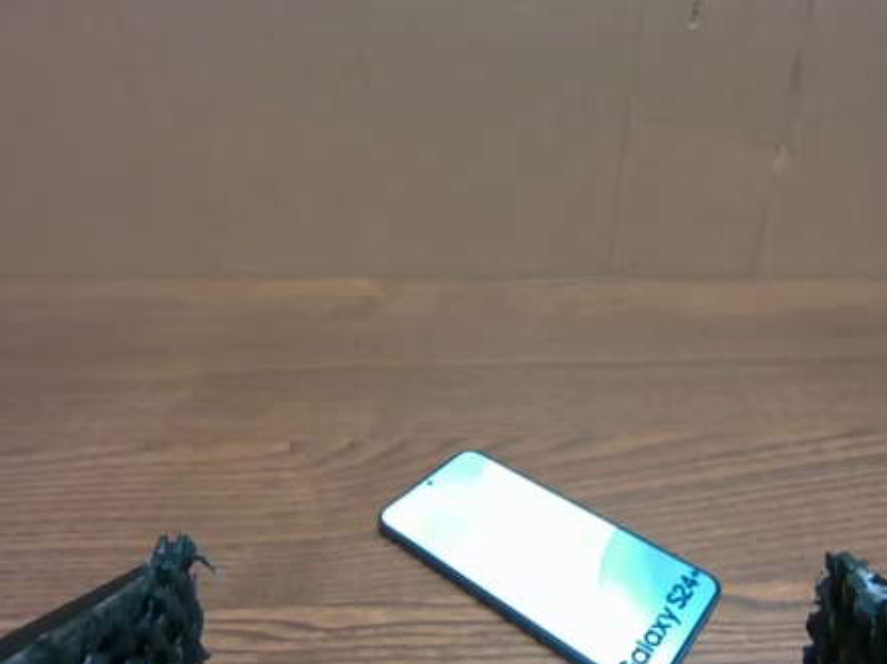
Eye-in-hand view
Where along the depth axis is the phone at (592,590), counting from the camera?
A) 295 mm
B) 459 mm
A)

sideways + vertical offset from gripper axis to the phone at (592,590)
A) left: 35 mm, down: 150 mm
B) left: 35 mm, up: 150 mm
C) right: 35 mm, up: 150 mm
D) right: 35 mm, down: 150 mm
D)

